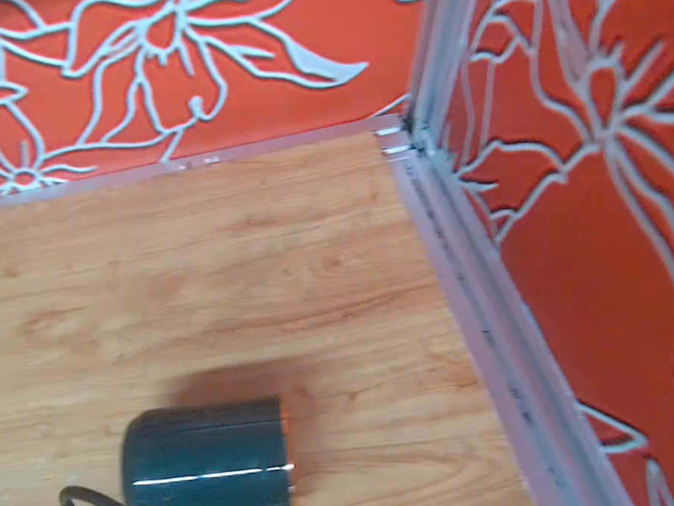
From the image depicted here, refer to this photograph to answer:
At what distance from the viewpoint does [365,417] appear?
39.4cm

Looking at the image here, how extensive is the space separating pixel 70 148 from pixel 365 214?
1.071 feet

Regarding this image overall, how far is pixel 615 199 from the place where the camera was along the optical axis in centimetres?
37.2

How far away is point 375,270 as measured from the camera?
0.474 meters

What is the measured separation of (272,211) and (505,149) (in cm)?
21.8

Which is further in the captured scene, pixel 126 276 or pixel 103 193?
pixel 103 193

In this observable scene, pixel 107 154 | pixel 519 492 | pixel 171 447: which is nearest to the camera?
pixel 171 447

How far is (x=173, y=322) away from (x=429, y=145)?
349mm

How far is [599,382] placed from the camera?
410 millimetres

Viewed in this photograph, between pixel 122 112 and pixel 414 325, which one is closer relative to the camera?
pixel 414 325

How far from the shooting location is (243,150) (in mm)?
563

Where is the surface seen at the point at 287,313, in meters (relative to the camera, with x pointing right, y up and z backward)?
(-0.047, -0.050, -0.443)

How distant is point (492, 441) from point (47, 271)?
0.418 metres

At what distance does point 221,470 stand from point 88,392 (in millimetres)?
163

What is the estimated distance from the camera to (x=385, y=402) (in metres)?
0.402

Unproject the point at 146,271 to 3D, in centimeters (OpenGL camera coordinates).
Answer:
(-18.5, -1.7, -46.0)

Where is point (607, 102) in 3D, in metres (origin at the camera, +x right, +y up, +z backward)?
(0.167, 0.088, -0.364)

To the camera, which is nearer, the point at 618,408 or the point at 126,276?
the point at 618,408

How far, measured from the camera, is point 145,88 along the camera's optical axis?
499mm

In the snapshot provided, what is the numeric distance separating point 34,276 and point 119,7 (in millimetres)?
249

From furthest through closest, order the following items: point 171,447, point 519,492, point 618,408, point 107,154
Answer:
point 107,154, point 618,408, point 519,492, point 171,447

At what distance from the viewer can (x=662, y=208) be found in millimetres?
337

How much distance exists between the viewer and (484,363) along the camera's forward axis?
436 millimetres
